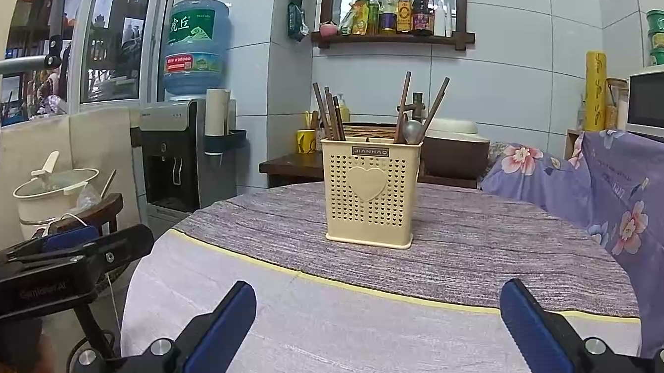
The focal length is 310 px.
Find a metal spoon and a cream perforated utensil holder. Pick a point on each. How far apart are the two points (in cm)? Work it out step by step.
Metal spoon: pixel (414, 130), depth ~ 44.8 cm
Cream perforated utensil holder: pixel (370, 193), depth ~ 43.2 cm
Gap in the image plane ~ 11.5 cm
Depth gap = 44.8 - 43.2 = 1.6 cm
Distance = sqrt(gap in the image plane**2 + depth gap**2) = sqrt(11.5**2 + 1.6**2) = 11.6 cm
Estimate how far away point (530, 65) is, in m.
1.20
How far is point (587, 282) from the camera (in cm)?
32.4
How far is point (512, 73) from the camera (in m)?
1.23
